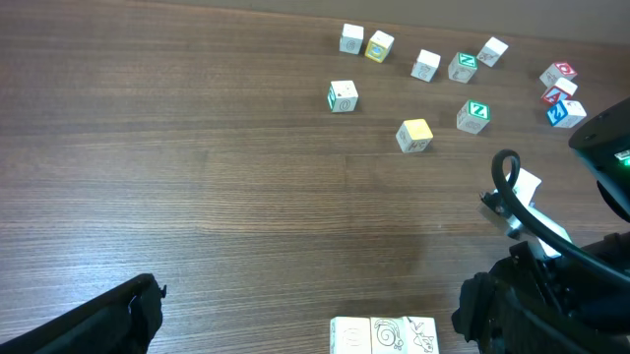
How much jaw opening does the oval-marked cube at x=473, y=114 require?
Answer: 1.6 inches
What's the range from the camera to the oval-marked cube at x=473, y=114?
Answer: 16.7 inches
